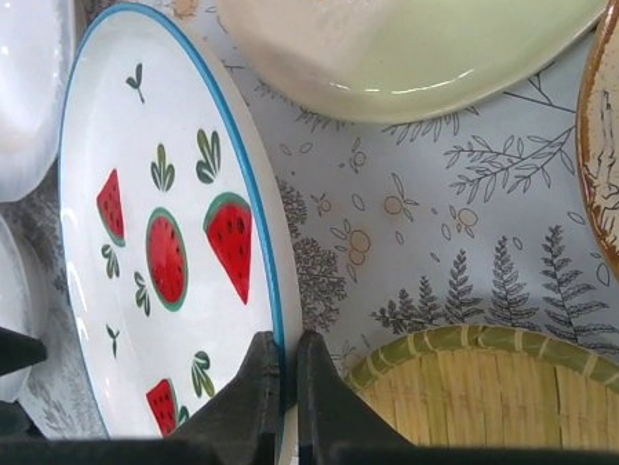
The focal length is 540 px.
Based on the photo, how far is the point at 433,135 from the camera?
227mm

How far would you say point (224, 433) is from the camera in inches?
3.05

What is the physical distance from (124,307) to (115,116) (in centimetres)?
9.1

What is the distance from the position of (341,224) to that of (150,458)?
0.23m

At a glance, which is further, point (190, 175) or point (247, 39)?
point (247, 39)

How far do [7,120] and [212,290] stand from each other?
29.1cm

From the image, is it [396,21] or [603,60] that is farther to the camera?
[396,21]

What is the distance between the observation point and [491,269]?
218mm

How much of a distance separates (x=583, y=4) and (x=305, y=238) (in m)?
0.15

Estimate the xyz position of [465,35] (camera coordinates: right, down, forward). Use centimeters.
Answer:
(5.8, -7.3, 20.8)

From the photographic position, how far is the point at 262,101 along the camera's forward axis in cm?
27.7

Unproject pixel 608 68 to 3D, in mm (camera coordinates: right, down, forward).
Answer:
(91, -49, 169)

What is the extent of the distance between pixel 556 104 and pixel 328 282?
0.12 meters

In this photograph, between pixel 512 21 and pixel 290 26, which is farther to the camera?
pixel 290 26

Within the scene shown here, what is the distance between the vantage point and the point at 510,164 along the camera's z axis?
0.21m

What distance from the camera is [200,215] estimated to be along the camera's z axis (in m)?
0.19

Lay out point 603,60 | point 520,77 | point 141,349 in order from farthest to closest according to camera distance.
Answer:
point 141,349
point 520,77
point 603,60

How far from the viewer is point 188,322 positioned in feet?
0.69

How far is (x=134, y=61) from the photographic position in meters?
0.20

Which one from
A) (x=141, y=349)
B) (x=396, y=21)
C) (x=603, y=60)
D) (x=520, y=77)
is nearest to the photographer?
(x=603, y=60)

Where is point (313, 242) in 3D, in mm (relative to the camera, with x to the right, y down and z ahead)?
(2, 5, 268)

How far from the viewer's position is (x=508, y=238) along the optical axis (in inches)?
8.41

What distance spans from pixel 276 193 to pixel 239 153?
0.045 ft
